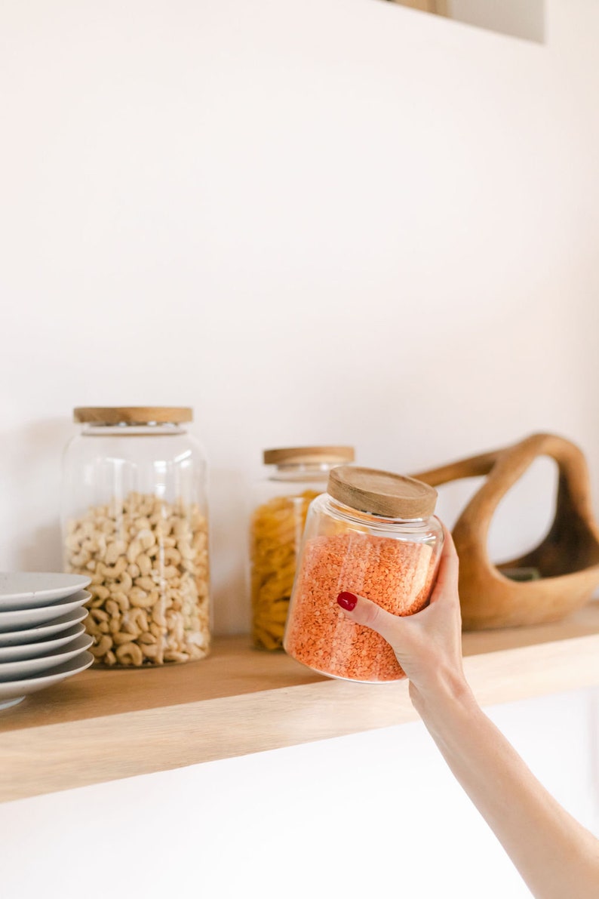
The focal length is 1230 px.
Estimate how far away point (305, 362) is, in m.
1.267
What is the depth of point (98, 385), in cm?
114.3
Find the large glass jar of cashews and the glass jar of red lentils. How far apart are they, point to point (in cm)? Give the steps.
Large glass jar of cashews: pixel (139, 534), depth ≈ 104.5 cm
Glass jar of red lentils: pixel (361, 563), depth ≈ 96.4 cm
Difference across the image ≈ 18.5 cm
Depth difference = 104.5 - 96.4 = 8.1 cm
Total distance = sqrt(difference across the image^2 + depth difference^2) = sqrt(18.5^2 + 8.1^2) = 20.2 cm
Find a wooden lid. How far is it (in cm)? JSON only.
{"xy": [133, 414], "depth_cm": 104.4}
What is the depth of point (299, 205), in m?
1.271
